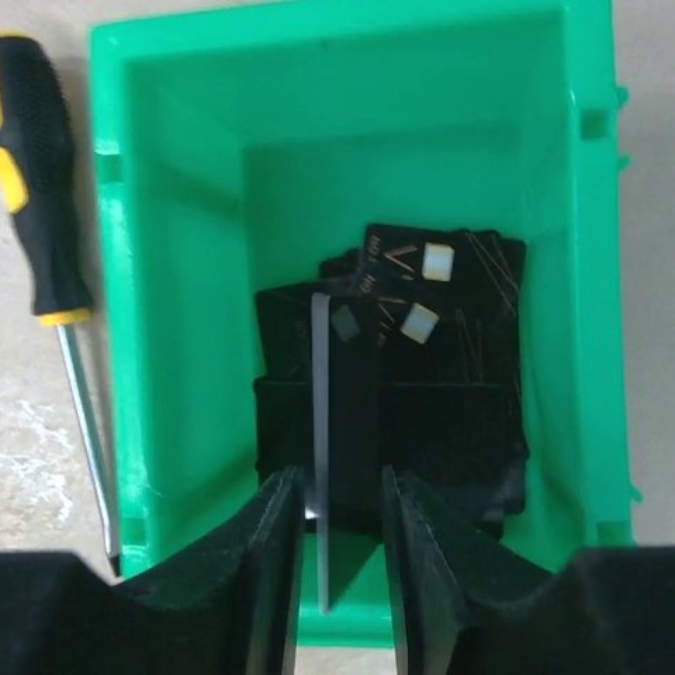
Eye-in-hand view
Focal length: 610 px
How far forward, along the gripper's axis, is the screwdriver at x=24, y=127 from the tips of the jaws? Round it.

12cm

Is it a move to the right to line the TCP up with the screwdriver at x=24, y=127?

no

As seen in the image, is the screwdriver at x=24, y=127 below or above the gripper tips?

above

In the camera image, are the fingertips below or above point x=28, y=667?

above

